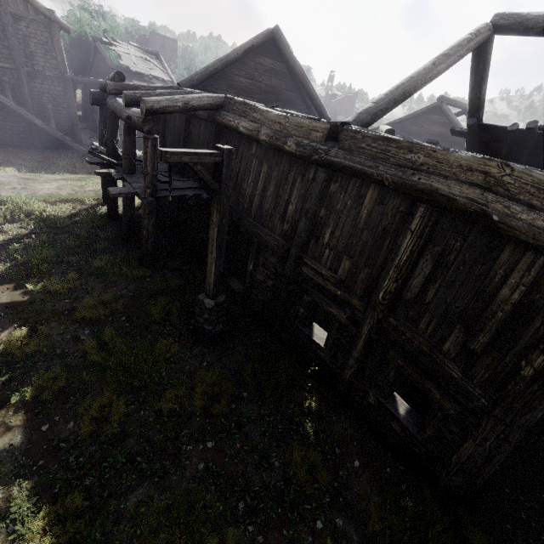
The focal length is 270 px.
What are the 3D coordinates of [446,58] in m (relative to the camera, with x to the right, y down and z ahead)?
(4.23, -5.18, 6.59)

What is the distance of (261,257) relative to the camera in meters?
8.05

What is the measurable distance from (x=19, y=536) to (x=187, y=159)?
5945 millimetres

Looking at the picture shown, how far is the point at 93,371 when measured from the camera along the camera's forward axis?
5957 millimetres

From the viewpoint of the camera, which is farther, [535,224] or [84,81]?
[84,81]

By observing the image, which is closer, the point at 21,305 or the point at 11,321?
the point at 11,321

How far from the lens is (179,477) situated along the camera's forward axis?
459 centimetres

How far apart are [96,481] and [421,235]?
665 centimetres

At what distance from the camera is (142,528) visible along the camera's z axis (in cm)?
383

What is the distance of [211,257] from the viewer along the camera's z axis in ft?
21.1

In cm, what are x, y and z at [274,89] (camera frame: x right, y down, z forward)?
(11, -954, 1423)

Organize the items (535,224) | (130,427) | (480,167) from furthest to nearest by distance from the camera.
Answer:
1. (130,427)
2. (480,167)
3. (535,224)

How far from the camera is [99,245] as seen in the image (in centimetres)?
1055

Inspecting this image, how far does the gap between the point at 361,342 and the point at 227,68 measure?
43.4 ft

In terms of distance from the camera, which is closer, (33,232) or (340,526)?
(340,526)

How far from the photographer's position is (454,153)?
4.15m

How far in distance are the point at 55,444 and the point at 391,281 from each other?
6.59 m

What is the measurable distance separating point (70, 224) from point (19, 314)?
602cm

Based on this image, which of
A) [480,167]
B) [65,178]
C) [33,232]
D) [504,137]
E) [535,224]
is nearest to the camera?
[535,224]

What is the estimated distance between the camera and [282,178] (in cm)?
704

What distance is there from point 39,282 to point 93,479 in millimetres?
6435

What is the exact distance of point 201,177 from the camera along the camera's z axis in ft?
16.9

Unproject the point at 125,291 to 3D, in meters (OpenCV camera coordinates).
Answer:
(-4.59, 0.63, 8.52)
